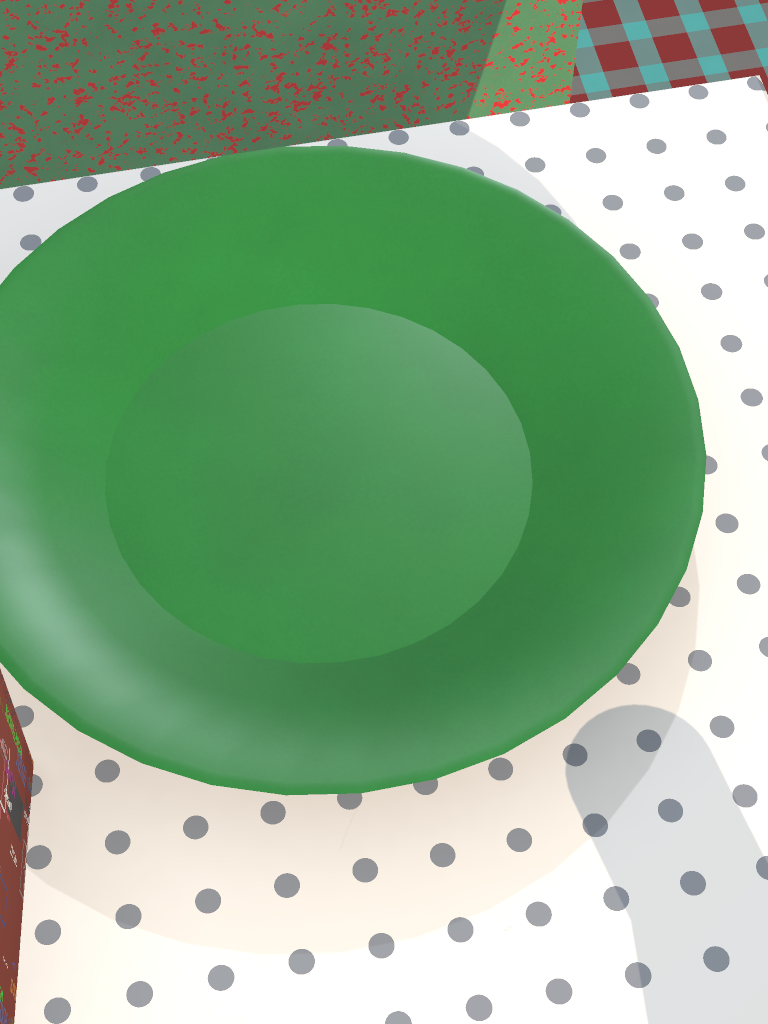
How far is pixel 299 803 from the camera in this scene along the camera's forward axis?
1.390 feet

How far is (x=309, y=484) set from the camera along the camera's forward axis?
0.463 metres

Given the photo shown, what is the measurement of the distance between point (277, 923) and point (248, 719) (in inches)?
1.75

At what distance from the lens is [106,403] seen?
18.61 inches

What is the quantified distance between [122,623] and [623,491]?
0.121 metres

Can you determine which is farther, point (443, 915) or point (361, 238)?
point (361, 238)

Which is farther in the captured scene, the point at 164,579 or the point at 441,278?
the point at 441,278

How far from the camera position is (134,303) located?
0.484 metres

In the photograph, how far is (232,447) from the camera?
0.469 meters

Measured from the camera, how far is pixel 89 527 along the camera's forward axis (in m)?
0.454

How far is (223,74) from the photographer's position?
2.459 ft

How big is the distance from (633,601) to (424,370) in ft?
0.290

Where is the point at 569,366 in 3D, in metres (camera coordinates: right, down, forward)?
(0.046, -0.036, 0.474)

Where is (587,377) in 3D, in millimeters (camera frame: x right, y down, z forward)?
(50, -33, 471)

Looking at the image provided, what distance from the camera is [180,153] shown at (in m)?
0.782

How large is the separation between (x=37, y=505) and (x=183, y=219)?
0.293 ft

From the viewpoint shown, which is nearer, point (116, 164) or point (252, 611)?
point (252, 611)
